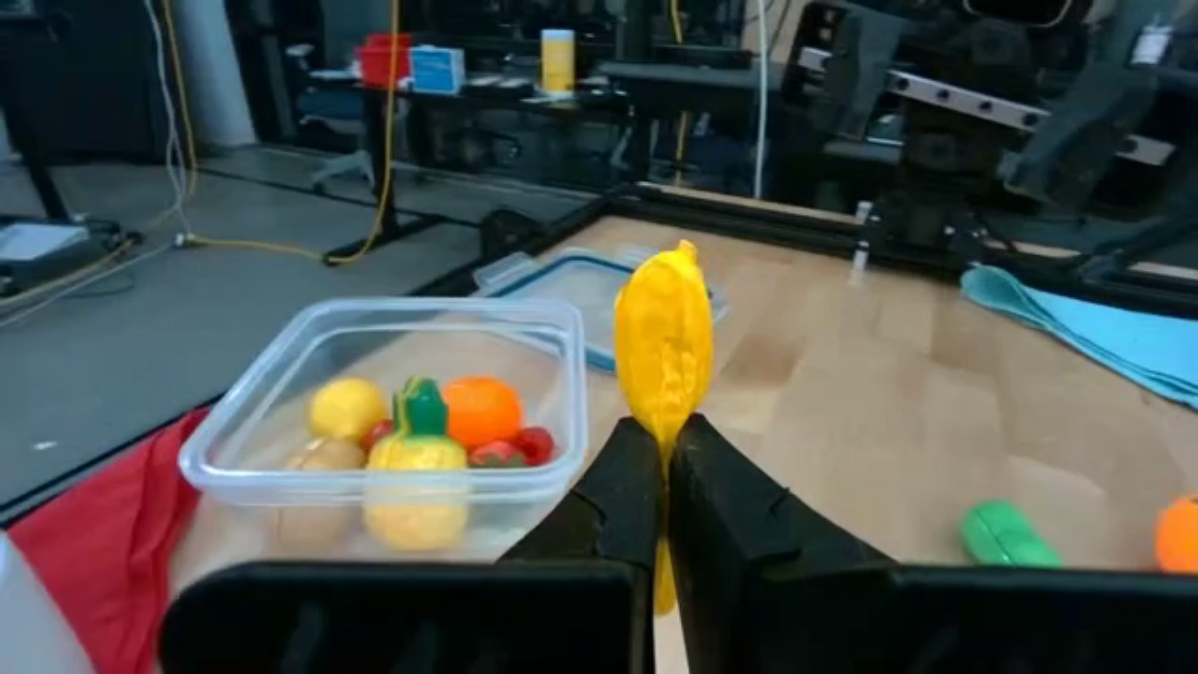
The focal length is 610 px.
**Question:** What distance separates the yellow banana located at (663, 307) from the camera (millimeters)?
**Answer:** Its depth is about 94 mm.

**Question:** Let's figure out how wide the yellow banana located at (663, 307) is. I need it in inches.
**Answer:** Probably around 0.6 in.

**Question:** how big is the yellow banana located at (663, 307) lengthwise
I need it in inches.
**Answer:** Estimated 1.3 in.

